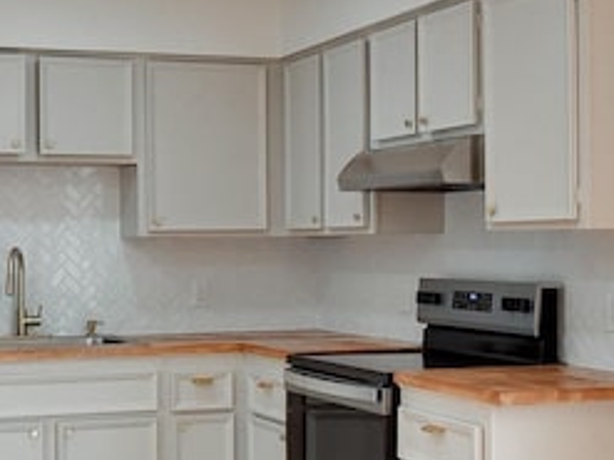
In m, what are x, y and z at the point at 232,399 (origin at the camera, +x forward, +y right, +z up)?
(5.24, -0.29, -0.66)

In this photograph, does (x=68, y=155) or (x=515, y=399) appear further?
(x=68, y=155)

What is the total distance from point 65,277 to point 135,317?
0.35 metres

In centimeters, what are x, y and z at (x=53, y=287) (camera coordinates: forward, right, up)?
(560, -107, -24)

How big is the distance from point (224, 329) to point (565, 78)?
8.37 ft

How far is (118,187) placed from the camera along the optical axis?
5740 millimetres

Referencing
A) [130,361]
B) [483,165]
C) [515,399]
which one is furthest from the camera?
[130,361]

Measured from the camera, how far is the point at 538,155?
3.87 metres

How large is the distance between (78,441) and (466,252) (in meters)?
1.61

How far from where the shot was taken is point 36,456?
4.93 m

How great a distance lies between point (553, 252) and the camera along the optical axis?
14.1 ft

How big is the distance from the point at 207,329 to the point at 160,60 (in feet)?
3.93

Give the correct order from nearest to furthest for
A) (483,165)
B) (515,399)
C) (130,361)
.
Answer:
1. (515,399)
2. (483,165)
3. (130,361)

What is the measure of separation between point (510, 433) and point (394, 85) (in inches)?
62.1

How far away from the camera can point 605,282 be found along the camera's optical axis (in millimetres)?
4055

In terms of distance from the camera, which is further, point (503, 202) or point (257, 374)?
point (257, 374)

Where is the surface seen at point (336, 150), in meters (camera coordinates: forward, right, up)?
(5.16, 0.11, 0.30)

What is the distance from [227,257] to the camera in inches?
234

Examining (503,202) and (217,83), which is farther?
(217,83)

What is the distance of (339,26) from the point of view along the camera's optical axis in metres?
5.08

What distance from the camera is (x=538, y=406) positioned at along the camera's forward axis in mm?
3579

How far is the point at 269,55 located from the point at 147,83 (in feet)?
1.76

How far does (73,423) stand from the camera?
4.99 metres
